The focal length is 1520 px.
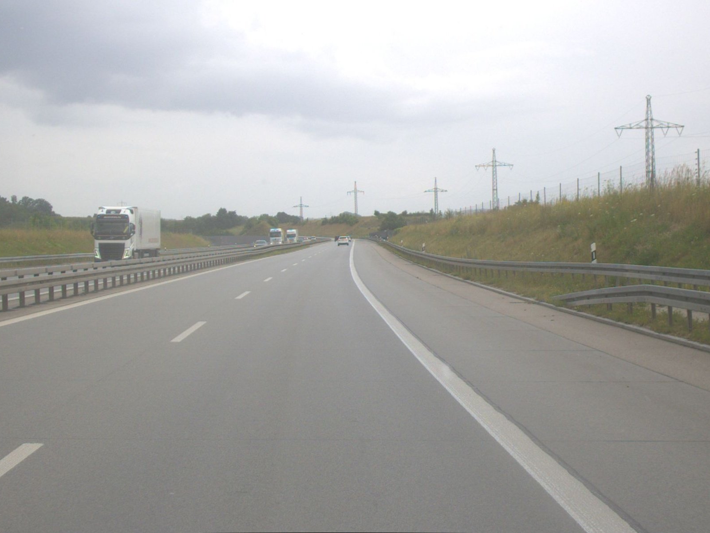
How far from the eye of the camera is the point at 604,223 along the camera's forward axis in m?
51.3

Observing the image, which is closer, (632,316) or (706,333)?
(706,333)

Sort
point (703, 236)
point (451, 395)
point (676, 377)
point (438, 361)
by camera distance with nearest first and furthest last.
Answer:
point (451, 395), point (676, 377), point (438, 361), point (703, 236)

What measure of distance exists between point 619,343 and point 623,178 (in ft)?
96.5

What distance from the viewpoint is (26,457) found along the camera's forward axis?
417 inches

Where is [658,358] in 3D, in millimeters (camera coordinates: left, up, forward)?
(-4018, -1205, 20189)

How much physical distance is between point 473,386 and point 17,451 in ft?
21.3

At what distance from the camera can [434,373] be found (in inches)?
702

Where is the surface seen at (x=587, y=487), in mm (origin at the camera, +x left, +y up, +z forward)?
(-1459, -1376, 9584)

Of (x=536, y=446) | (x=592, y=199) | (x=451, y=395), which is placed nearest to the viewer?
(x=536, y=446)

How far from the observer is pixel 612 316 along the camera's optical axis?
1175 inches

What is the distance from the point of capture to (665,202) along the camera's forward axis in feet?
152

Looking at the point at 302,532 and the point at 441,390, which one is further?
the point at 441,390

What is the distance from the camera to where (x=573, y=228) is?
55245 millimetres

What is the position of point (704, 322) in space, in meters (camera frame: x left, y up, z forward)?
(-5.49, -0.87, 24.01)

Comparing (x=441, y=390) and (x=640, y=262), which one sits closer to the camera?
(x=441, y=390)

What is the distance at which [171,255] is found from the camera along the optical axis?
65.6m

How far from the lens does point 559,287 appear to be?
41.4m

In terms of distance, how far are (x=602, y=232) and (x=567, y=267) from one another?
374 centimetres

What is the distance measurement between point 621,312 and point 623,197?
23.4 metres

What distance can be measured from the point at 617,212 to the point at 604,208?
718 cm

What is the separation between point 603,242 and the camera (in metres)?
48.0

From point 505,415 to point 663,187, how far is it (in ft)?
118
